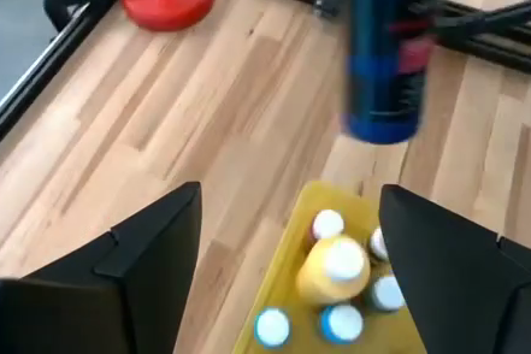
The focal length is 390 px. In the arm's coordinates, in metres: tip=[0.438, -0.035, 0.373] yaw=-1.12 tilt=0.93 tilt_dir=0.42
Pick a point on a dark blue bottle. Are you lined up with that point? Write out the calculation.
Dark blue bottle: pixel (388, 53)
Where the gripper would land, going straight down: (255, 332)
Error right in the image: about 0.032 m
Error up in the image: about 0.050 m
Image right, in the arm's axes = (cos(yaw), sin(yaw)) = (cos(-1.12), sin(-1.12)) = (0.436, -0.900)
Image up, in the arm's axes = (-sin(yaw), cos(yaw)) = (0.900, 0.436)
Move = error right * image right + error up * image up = 0.032 * (0.436, -0.900) + 0.050 * (0.900, 0.436) = (0.059, -0.007) m
New position = tip + move = (0.438, -0.035) + (0.059, -0.007) = (0.497, -0.042) m
Distance to move = sqrt(0.059^2 + (-0.007)^2) = 0.059 m
Lined up (within 0.02 m)? 0.059 >= 0.02, so no
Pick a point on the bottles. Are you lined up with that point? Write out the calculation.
Bottles: pixel (332, 264)
Where the gripper would land, going straight down: (255, 332)
Error right in the image: about 0.054 m
Error up in the image: about 0.037 m
Image right, in the arm's axes = (cos(yaw), sin(yaw)) = (cos(-1.12), sin(-1.12)) = (0.436, -0.900)
Image up, in the arm's axes = (-sin(yaw), cos(yaw)) = (0.900, 0.436)
Move = error right * image right + error up * image up = 0.054 * (0.436, -0.900) + 0.037 * (0.900, 0.436) = (0.057, -0.032) m
New position = tip + move = (0.438, -0.035) + (0.057, -0.032) = (0.495, -0.067) m
Distance to move = sqrt(0.057^2 + (-0.032)^2) = 0.065 m
Lined up (within 0.02 m)? 0.065 >= 0.02, so no
